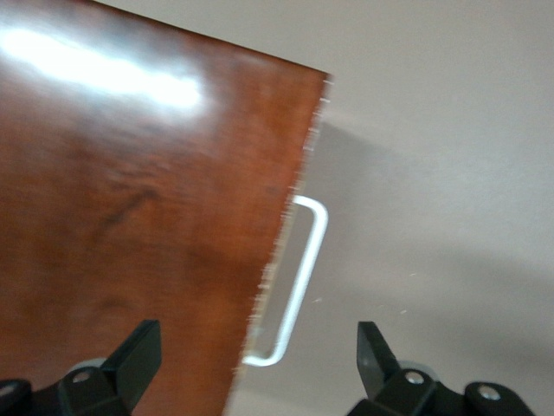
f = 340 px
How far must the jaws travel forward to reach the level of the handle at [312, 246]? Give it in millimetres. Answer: Around 294mm to go.
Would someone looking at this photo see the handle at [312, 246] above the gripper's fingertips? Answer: Yes.
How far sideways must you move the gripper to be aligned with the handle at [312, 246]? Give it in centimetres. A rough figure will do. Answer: Best guess: 5cm right.
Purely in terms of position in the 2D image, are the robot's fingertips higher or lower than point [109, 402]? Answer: The robot's fingertips are higher in the 2D image.
